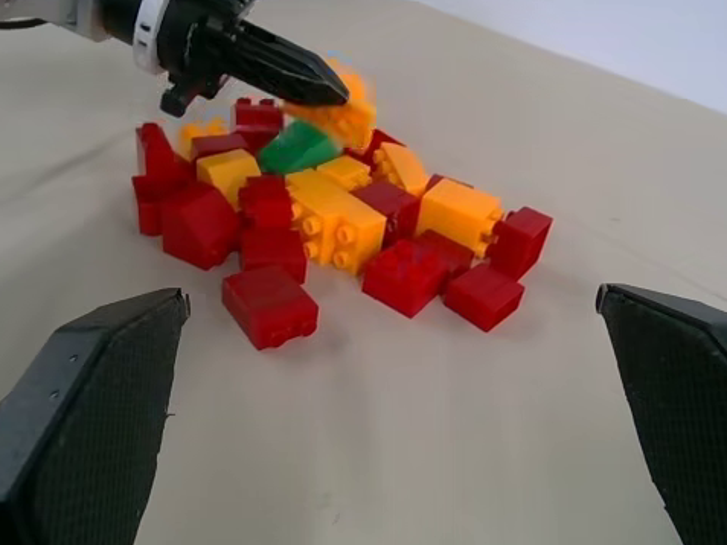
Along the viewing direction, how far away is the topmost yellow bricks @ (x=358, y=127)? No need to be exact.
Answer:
Approximately 345 millimetres.
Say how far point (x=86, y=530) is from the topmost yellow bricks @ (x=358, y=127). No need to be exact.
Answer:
Approximately 302 millimetres.
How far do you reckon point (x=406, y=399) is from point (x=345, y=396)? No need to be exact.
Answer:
Approximately 26 millimetres.
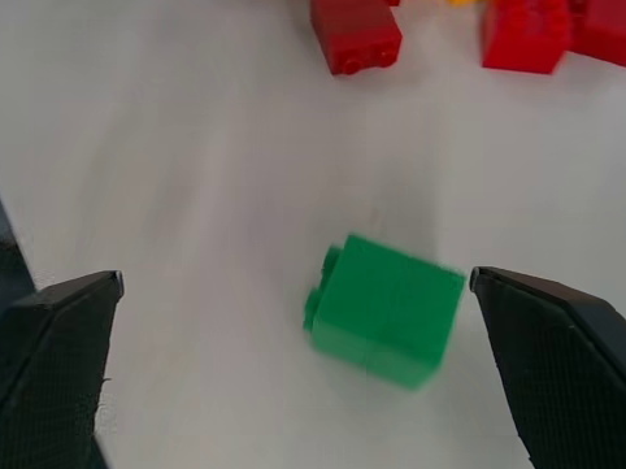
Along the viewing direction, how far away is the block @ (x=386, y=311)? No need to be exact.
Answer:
Approximately 152 millimetres.
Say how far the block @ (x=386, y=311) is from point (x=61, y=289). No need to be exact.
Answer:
Approximately 95 millimetres.
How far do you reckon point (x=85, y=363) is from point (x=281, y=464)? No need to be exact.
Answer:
Approximately 99 millimetres.
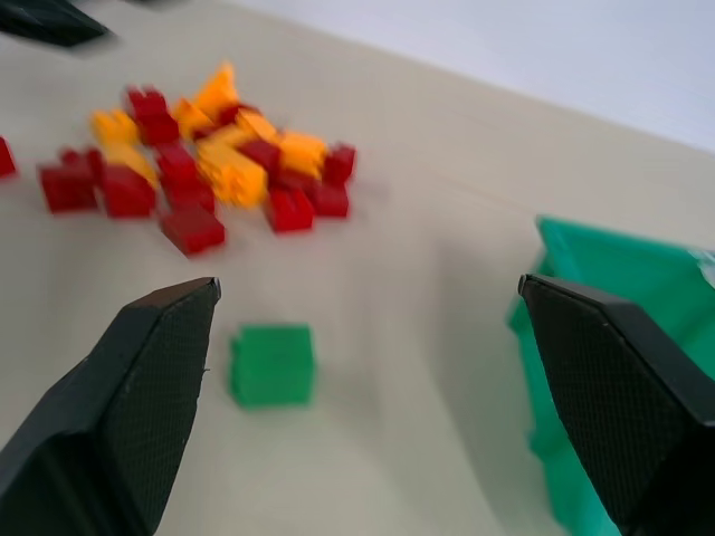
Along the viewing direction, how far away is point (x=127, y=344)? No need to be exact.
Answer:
Approximately 66 millimetres.
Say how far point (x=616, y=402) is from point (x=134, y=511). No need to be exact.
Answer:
Approximately 73 millimetres.
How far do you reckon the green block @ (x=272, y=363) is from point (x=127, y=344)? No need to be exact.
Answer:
Approximately 157 millimetres.
